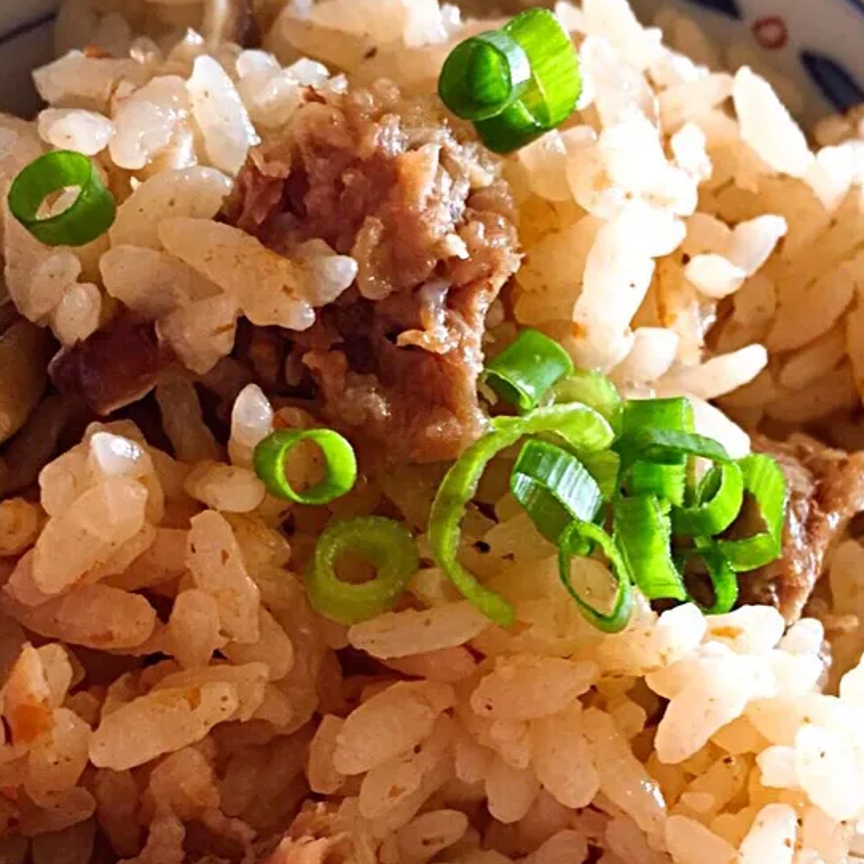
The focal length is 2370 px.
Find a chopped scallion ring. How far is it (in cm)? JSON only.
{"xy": [469, 479], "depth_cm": 17.4}
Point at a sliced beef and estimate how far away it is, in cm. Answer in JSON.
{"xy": [399, 255], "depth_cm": 17.4}
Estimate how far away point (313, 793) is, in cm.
17.9
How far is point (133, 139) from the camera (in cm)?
17.7
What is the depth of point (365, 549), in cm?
18.0
